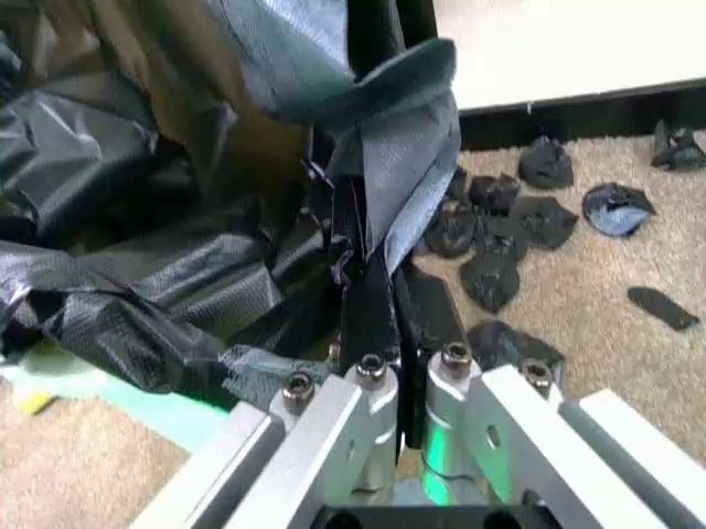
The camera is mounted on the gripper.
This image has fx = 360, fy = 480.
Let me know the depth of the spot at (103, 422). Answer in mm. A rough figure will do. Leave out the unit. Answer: 450
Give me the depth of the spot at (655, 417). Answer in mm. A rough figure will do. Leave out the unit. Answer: 303
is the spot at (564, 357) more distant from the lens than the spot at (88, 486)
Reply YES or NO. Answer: NO
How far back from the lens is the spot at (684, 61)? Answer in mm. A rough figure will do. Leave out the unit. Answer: 407
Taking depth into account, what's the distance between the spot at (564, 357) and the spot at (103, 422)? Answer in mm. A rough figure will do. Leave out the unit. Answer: 538
